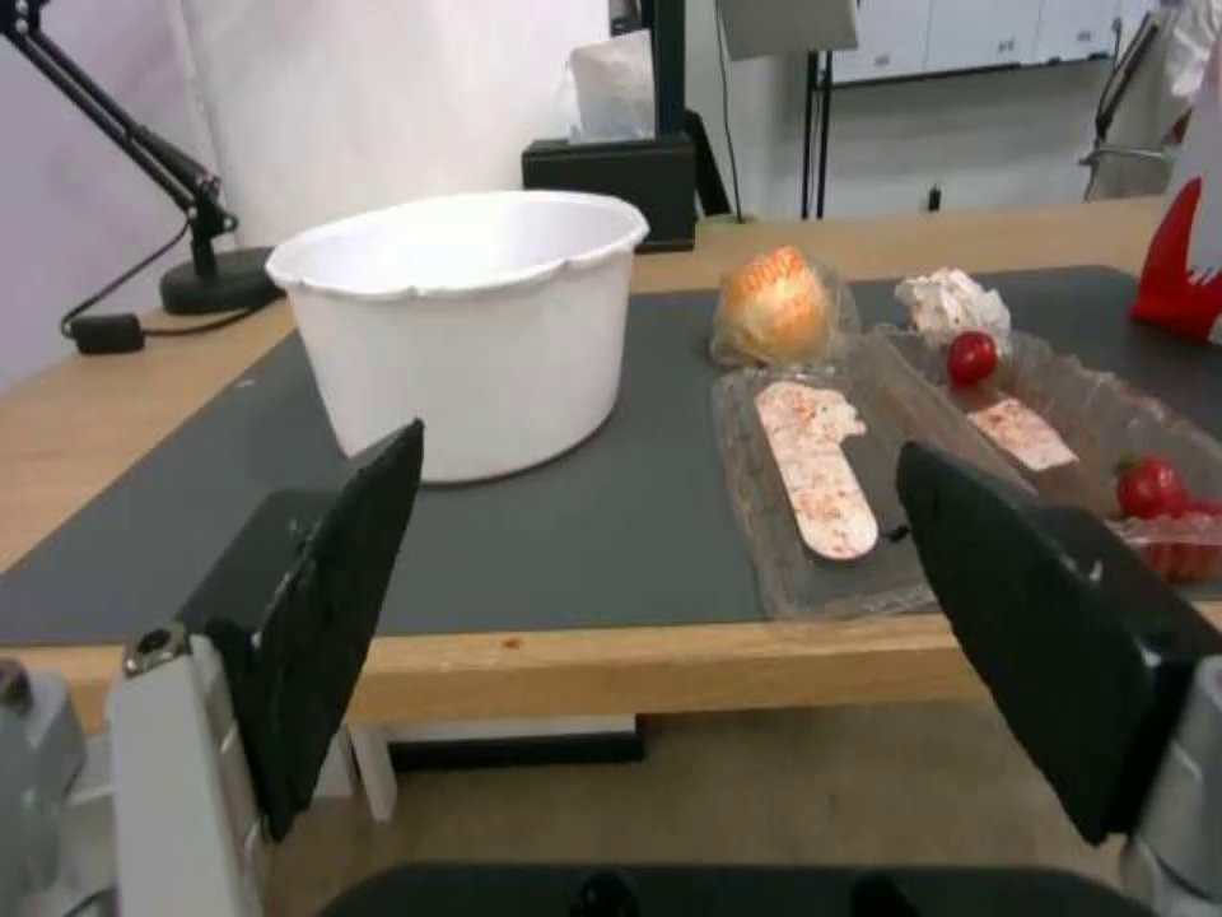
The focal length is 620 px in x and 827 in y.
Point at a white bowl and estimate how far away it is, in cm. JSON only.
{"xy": [465, 319], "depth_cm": 30.5}
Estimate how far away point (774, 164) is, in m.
2.906
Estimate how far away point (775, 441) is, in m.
0.348
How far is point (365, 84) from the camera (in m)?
0.803
